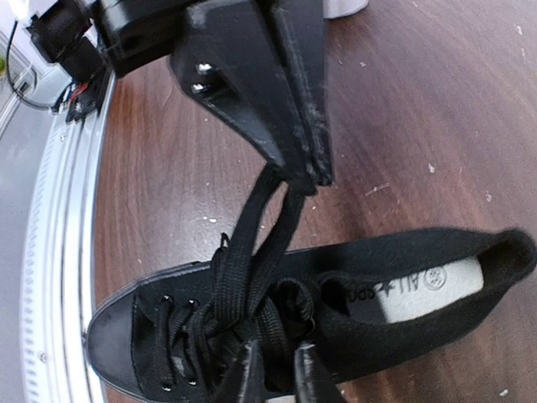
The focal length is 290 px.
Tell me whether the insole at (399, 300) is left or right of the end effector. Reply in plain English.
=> Horizontally, the insole at (399, 300) is offset from the gripper to the right.
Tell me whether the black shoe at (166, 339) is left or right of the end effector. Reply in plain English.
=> Horizontally, the black shoe at (166, 339) is offset from the gripper to the left.
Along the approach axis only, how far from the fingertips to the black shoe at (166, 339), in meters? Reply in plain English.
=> The axial distance from the jaws to the black shoe at (166, 339) is 0.024 meters.
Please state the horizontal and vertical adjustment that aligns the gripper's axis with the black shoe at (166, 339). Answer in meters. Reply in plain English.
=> To line the gripper up with the black shoe at (166, 339) in its own frame, it should move 0.055 meters left and 0.028 meters down.
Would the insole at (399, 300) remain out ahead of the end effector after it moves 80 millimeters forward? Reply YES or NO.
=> NO
